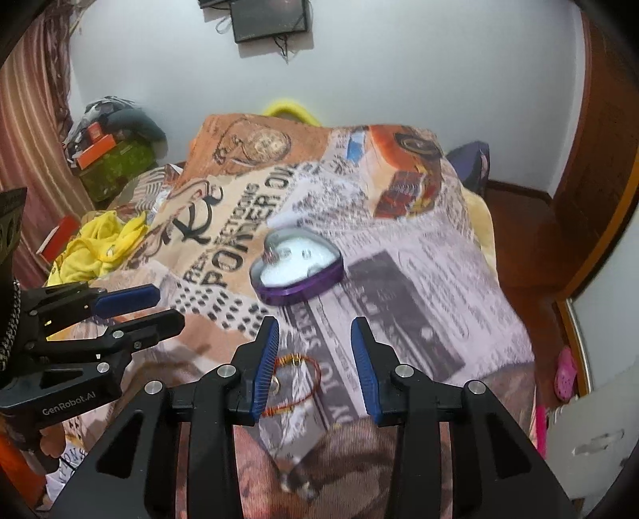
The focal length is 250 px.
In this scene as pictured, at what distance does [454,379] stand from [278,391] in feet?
0.507

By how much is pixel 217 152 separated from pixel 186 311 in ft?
1.671

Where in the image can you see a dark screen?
(271, 17)

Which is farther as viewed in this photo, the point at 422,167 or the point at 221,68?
the point at 221,68

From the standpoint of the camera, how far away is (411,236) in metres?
0.311

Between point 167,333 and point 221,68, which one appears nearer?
point 167,333

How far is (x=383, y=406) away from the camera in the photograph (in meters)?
0.065

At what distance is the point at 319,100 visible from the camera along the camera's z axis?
1.165m

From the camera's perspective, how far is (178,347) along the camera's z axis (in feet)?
0.683

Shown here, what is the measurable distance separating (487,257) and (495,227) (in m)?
1.086

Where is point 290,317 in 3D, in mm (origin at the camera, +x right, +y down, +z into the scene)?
(-21, 55, 246)

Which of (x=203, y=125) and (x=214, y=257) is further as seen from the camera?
(x=203, y=125)

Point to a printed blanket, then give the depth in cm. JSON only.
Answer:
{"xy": [399, 255], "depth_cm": 28.6}

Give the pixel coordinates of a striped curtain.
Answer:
(31, 132)

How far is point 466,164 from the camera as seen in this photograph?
107.4cm

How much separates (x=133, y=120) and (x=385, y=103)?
1550 mm

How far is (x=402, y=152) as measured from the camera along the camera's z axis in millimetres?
574

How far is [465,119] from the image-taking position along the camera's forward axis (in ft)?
3.521

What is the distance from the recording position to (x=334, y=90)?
1108 mm

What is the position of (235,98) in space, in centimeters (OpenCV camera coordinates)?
(-45.2, -98.0, 117.6)

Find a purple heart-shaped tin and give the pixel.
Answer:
[297, 272]
